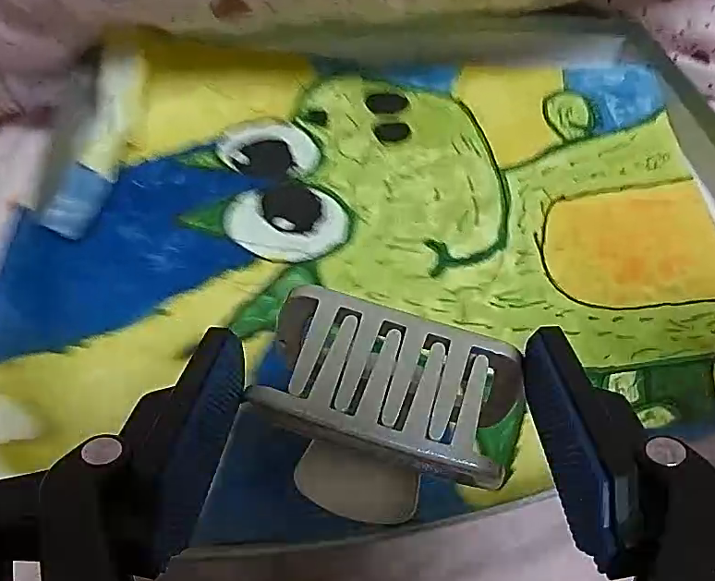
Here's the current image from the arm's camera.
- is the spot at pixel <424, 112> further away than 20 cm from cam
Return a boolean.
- true
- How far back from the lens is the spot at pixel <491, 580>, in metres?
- Roughly 0.175 m.
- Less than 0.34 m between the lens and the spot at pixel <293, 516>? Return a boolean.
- true
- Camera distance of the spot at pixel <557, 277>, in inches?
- I'd say 9.5 in.
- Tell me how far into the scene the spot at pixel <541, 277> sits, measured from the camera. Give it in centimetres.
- Approximately 24.2 cm.
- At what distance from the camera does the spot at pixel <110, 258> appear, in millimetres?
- I'd say 229 mm.
